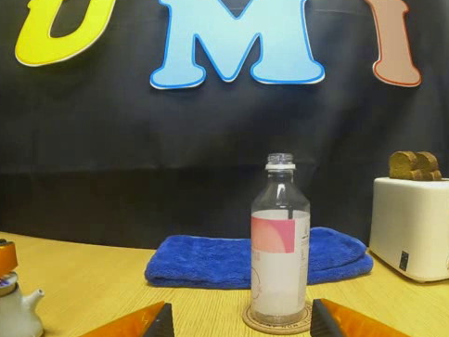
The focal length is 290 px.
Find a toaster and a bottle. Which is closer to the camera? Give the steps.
Toaster: at (426, 219), depth ≈ 33.9 cm
Bottle: at (281, 207), depth ≈ 26.9 cm
Comparison: 26.9 < 33.9
Closer: bottle
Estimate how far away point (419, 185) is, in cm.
35.7
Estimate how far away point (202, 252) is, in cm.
46.6
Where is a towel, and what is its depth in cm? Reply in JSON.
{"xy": [195, 261], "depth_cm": 42.6}
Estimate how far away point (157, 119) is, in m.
0.560
